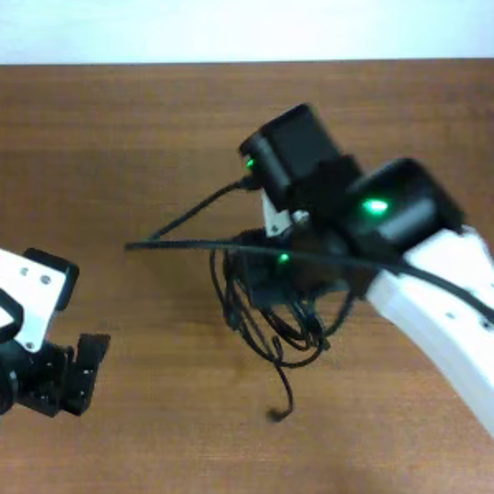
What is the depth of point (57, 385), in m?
0.61
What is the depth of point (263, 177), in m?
0.55
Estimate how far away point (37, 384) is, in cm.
61.5
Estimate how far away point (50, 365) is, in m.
0.60
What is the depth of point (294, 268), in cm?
59.4
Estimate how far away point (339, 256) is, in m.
0.47
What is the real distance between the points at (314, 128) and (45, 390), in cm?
29.5
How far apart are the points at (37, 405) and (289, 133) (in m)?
0.30
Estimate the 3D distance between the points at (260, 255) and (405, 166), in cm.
18.2
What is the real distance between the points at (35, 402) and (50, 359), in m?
0.04
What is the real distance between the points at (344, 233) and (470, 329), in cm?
9.5
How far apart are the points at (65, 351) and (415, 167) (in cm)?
29.7
